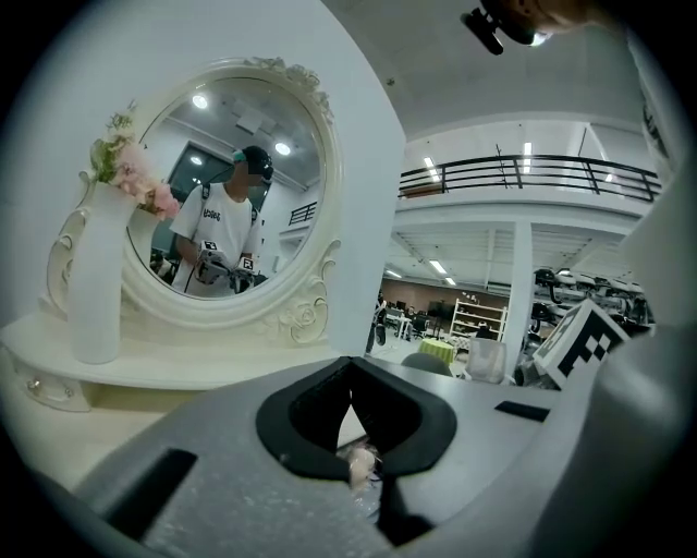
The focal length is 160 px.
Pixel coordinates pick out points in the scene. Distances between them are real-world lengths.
Going straight from the spot at 289,341 to the spot at 369,421 covers 36.4 centimeters.
Going straight from the spot at 224,363 to the spot at 314,213 covers 41.8 centimeters.
Going straight from the spot at 436,301 to the spot at 408,304 covers 100.0 centimeters.
Between the spot at 408,304 and the spot at 445,358, the one lying at greater depth is the spot at 408,304.
The estimated depth of the spot at 369,421 from the camera is 7.9 centimeters.
The range from the camera to the spot at 314,213 is 43.9 centimeters.
In camera coordinates, the spot at 436,301 has a depth of 544.3 centimeters.
The camera depth at the spot at 289,341 is 39.4 centimeters.
